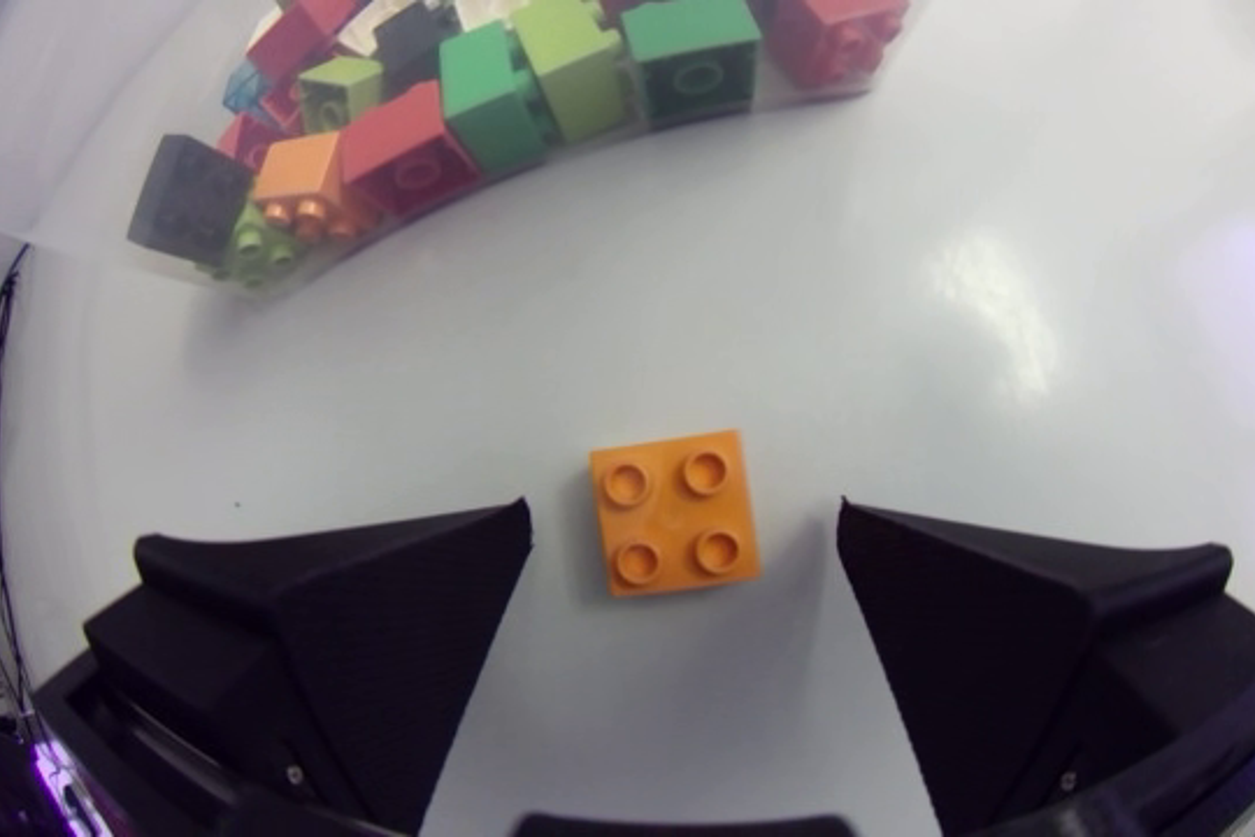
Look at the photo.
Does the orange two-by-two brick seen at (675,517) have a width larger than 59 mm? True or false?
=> False
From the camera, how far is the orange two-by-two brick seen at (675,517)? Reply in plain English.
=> The distance from the camera to the orange two-by-two brick seen at (675,517) is 10.4 cm.
